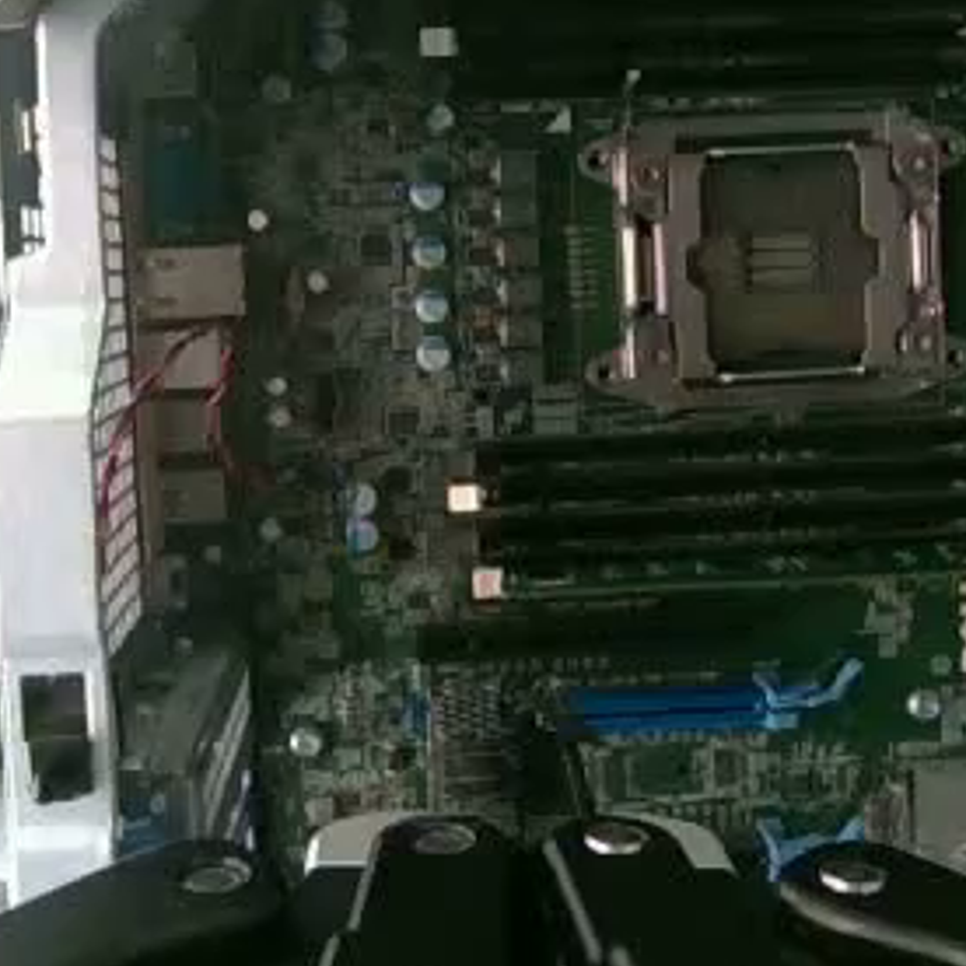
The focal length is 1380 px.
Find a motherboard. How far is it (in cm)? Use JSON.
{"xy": [729, 348], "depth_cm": 35.9}
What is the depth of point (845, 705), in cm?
36.6
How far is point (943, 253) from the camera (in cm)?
36.3
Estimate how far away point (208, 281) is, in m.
0.328
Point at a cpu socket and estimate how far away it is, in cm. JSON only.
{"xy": [775, 232], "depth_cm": 35.9}
